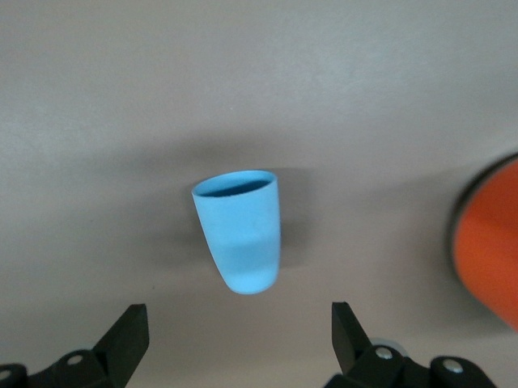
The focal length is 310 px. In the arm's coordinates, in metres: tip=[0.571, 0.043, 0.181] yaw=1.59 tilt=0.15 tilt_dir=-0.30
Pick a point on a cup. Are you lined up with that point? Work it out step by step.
Cup: at (241, 235)
Spot straight below the gripper: (253, 229)
Error right in the picture ≈ -0.011 m
Error up in the picture ≈ -0.006 m
Picture right, in the arm's axes = (cos(yaw), sin(yaw)) = (cos(1.59), sin(1.59)) = (-0.019, 1.000)
Picture up, in the arm's axes = (-sin(yaw), cos(yaw)) = (-1.000, -0.019)
Move = error right × picture right + error up × picture up = -0.011 × (-0.019, 1.000) + (-0.006) × (-1.000, -0.019) = (0.006, -0.011) m
Goal = tip + move = (0.571, 0.043) + (0.006, -0.011) = (0.577, 0.032) m
Length of the move = √(0.006² + (-0.011)²) = 0.013 m
Lined up (within 0.02 m)? 0.013 < 0.02, so yes
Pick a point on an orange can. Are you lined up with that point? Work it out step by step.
Orange can: at (490, 242)
Spot straight below the gripper: (253, 229)
Error right in the picture ≈ 0.203 m
Error up in the picture ≈ -0.011 m
Picture right, in the arm's axes = (cos(yaw), sin(yaw)) = (cos(1.59), sin(1.59)) = (-0.019, 1.000)
Picture up, in the arm's axes = (-sin(yaw), cos(yaw)) = (-1.000, -0.019)
Move = error right × picture right + error up × picture up = 0.203 × (-0.019, 1.000) + (-0.011) × (-1.000, -0.019) = (0.007, 0.203) m
Goal = tip + move = (0.571, 0.043) + (0.007, 0.203) = (0.578, 0.246) m
Length of the move = √(0.007² + 0.203²) = 0.203 m
Lined up (within 0.02 m)? 0.203 ≥ 0.02, so no
